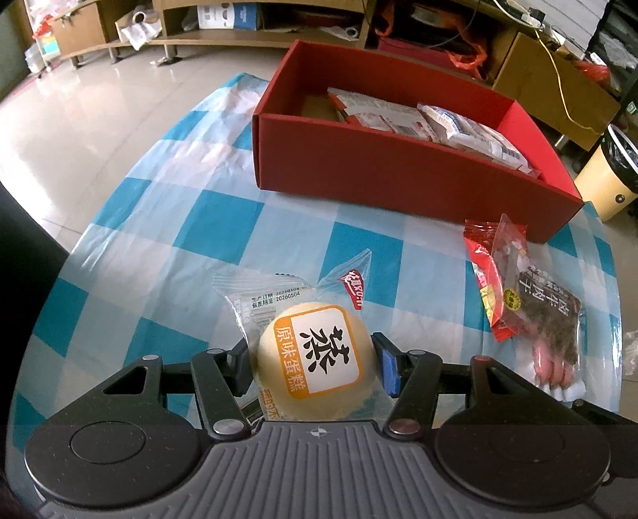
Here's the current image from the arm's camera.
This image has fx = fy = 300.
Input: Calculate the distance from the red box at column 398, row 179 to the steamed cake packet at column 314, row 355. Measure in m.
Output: 0.144 m.
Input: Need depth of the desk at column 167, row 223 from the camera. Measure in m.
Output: 0.208 m.
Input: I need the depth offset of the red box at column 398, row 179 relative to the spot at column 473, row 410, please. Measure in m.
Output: 0.137 m.
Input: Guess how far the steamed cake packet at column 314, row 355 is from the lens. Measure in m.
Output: 0.108 m.
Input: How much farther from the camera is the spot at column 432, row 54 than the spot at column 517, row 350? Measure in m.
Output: 0.452 m.
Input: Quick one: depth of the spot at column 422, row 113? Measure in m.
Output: 0.300 m.
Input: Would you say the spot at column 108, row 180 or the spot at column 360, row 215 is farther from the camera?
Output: The spot at column 108, row 180.
